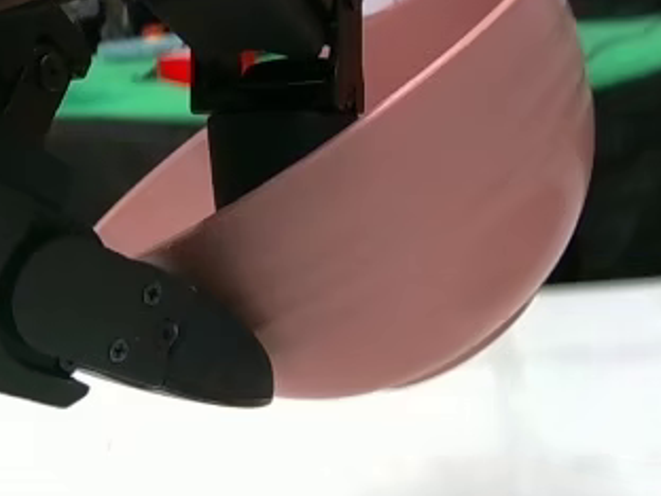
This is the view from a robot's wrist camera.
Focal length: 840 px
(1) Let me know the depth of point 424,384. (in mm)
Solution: 395 mm.
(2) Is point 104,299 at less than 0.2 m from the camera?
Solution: Yes.
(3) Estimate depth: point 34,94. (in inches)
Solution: 5.1 in.
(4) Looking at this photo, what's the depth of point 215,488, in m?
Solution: 0.329 m.
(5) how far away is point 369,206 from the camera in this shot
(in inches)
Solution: 5.3 in.
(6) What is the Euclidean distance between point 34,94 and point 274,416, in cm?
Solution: 27.1 cm.
